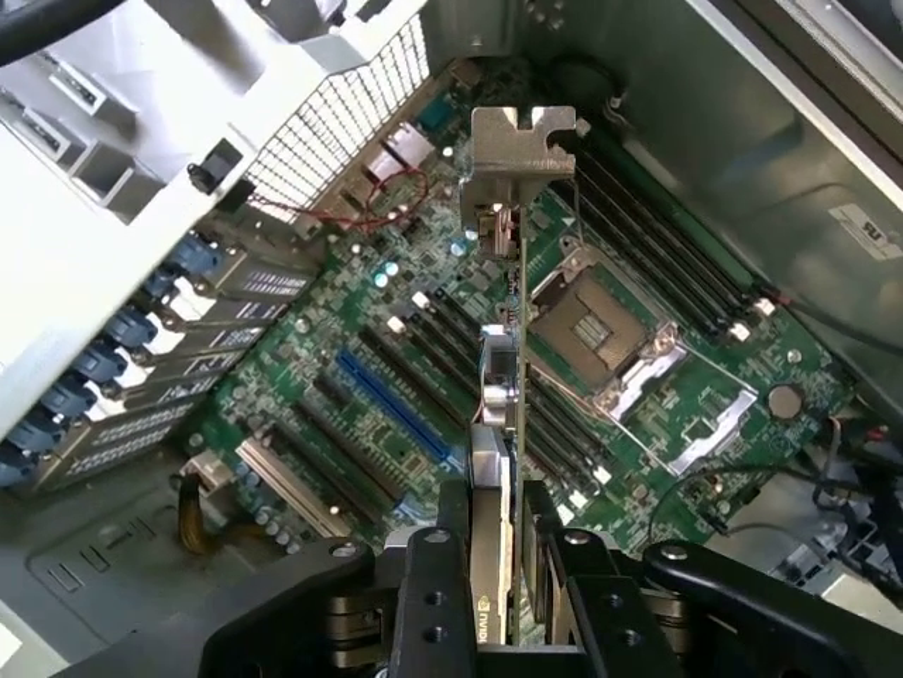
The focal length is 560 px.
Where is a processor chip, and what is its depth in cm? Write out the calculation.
Position in the image: (584, 324)
Endpoints: (547, 286), (625, 366)
Size in the image = sqrt((625 - 547)**2 + (366 - 286)**2) = 112 px
Physical size ~ 6.7 cm
Distance = focal length * physical size / size in the image = 560 * 6.7 / 112 = 33.5 cm
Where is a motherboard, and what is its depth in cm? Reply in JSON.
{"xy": [666, 370], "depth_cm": 32.1}
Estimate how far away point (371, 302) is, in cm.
34.1
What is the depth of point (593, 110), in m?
0.32
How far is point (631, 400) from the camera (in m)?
0.32
